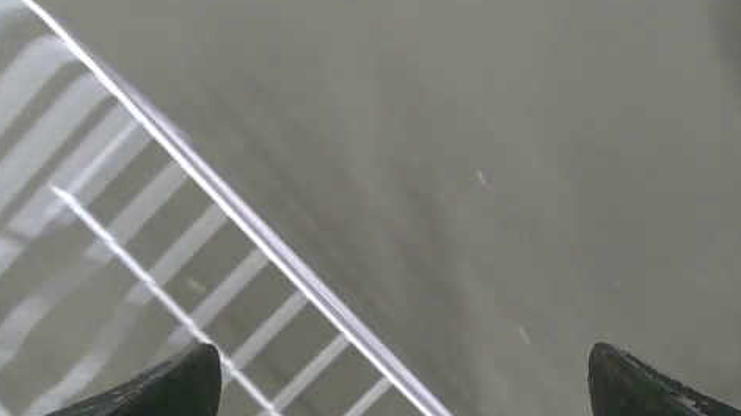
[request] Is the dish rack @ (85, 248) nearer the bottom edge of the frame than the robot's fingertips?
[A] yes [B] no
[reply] B
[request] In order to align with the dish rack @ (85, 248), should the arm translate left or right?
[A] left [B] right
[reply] A
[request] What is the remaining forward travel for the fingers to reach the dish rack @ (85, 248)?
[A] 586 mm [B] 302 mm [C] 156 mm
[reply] C
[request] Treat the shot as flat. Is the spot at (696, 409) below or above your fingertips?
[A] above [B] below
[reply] B
